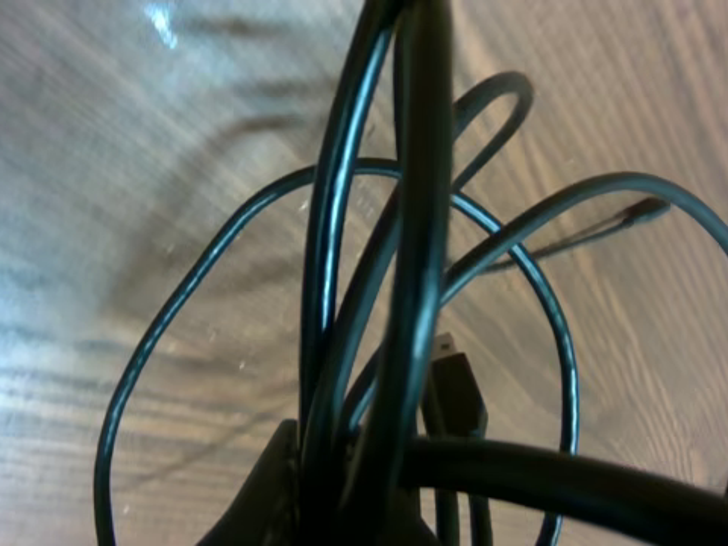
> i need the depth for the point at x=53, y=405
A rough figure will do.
Depth: 17 cm.
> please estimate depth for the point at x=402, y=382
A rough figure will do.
Roughly 6 cm from the viewpoint.
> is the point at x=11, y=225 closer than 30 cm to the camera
Yes.
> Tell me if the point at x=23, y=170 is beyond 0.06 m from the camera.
Yes.
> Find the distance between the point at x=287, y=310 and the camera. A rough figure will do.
It's 20 cm away.
